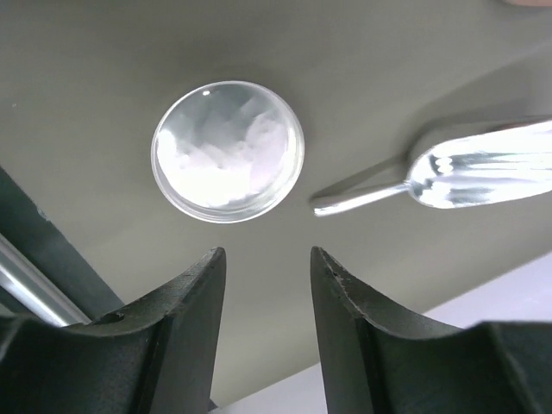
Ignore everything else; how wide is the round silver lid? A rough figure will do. 9 cm
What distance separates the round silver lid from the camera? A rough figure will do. 20 cm
